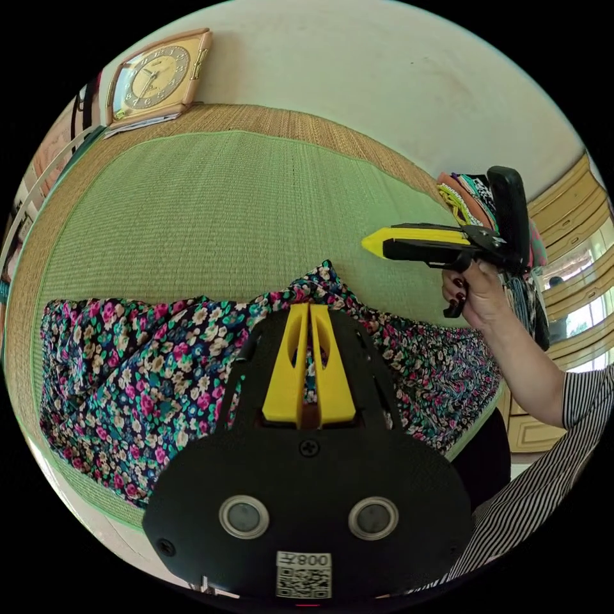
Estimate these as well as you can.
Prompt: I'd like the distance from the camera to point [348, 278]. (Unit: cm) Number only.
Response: 30.9

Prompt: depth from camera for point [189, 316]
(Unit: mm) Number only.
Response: 182

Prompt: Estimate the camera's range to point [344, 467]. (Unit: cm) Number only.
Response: 4.2

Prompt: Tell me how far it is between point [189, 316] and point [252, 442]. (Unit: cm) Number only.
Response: 18.6

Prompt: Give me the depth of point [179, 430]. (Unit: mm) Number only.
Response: 158

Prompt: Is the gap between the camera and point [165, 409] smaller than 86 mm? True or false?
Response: false

